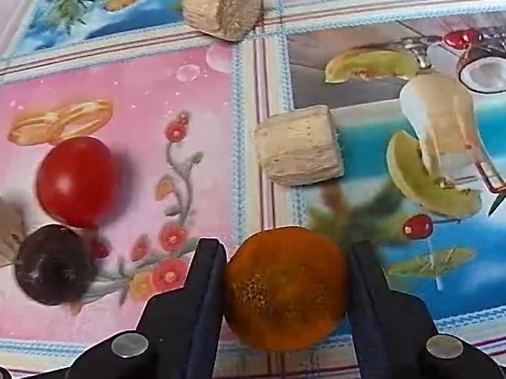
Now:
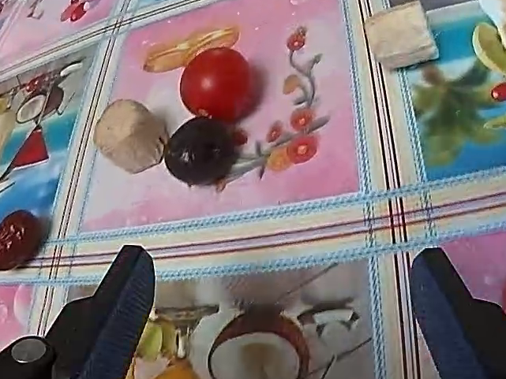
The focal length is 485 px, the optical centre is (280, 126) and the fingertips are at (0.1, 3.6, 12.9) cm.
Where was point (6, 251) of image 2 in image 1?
out of view
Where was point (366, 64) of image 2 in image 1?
[255, 174]
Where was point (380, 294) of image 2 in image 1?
out of view
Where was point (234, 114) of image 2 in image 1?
[94, 222]
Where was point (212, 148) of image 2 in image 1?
[64, 269]
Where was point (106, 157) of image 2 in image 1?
out of view
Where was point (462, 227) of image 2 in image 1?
out of view
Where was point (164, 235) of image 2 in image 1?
[15, 354]
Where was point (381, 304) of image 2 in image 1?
out of view
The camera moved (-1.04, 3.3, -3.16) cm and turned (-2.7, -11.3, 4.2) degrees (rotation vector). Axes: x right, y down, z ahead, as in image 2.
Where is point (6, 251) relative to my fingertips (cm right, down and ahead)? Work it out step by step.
In image 1: out of view, so can't triangulate
Depth ≈ 18.5 cm
Right of the camera ≈ -12.1 cm
Down from the camera ≈ 5.5 cm
From the fingertips = (right, down, depth) - fingertips = (-12.1, 5.5, 18.5) - (0.1, 3.6, 12.9) = (-12.2, 1.9, 5.6) cm
If I closed now, would that point be between the fingertips? no
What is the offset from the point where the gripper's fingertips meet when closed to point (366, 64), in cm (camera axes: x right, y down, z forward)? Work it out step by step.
In image 1: (255, 174)
Lens distortion: small
Corrected for the turn = (255, 174) rotated by (2.7, 11.3, -4.2) degrees = (354, 150)
Disparity in y = 150 - 64 = 86 px
Pixels from centre = 150 - 126 = 24 px
Depth = (focal length · move down - pixels from centre · move ahead) / disparity = (485 · 3.3 - 24 · (-3.16)) / 86 = (1600.5 - (-75.84)) / 86 = 1676.34 / 86 = 19.5 cm
Right of the camera = (x - centre x) · depth / focal length = (366 - 280) · 19.5 / 485 = 3.5 cm
Down from the camera = (y - centre y) · depth / focal length = (64 - 126) · 19.5 / 485 = -2.5 cm
From the fingertips = (right, down, depth) - fingertips = (3.5, -2.5, 19.5) - (0.1, 3.6, 12.9) = (3.4, -6.1, 6.6) cm
If I closed now, would that point be between the fingertips? no
